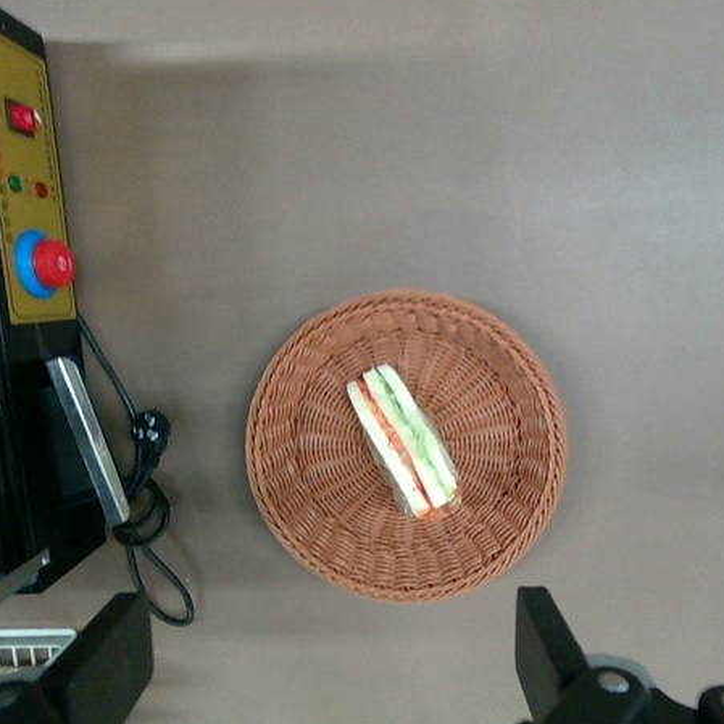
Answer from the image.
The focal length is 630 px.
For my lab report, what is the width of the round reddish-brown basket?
That'd be about 29.3 centimeters.
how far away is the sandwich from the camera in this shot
That's 54.3 centimeters.
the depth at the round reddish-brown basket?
Roughly 61.8 centimeters.
